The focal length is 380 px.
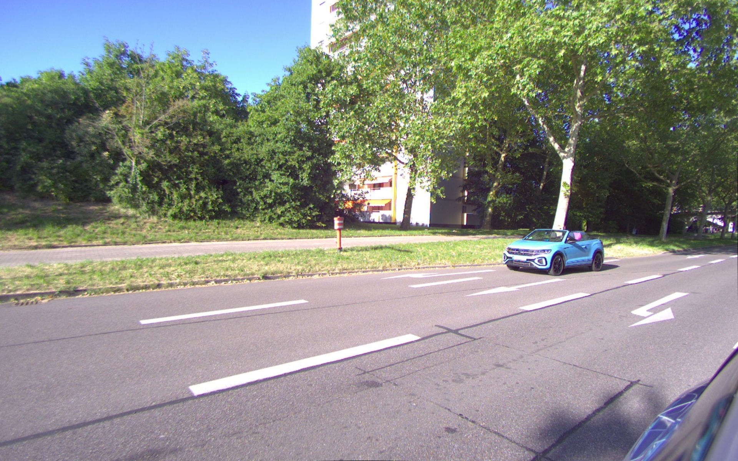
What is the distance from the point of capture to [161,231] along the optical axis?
1595 cm

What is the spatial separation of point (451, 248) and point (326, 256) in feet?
20.5

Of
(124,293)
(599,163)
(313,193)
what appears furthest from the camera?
(599,163)

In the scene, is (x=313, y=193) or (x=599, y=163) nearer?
(x=313, y=193)

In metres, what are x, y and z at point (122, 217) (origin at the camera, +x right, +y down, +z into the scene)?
(-10.35, -0.36, 16.33)

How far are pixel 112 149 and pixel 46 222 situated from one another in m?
4.87

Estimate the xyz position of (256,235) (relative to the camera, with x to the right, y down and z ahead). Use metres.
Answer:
(-4.95, 0.42, 17.50)

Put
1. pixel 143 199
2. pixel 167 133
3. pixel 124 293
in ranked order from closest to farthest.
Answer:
pixel 124 293 < pixel 143 199 < pixel 167 133

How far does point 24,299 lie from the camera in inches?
286

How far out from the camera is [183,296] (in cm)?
778

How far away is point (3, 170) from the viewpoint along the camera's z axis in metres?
16.3

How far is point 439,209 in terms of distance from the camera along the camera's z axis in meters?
44.1

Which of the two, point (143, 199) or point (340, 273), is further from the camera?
point (143, 199)

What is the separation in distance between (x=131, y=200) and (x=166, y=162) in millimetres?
2269

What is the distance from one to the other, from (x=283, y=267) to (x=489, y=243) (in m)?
10.8

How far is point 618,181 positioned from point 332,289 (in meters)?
48.6

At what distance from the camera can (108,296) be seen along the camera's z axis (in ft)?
24.9

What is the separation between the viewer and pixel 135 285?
837 centimetres

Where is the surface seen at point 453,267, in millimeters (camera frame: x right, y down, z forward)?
(3087, 1391, 13213)

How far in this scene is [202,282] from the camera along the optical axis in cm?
919

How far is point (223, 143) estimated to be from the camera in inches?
799

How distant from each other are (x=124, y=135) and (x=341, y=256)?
12.5 m

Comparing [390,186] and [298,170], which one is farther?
[390,186]
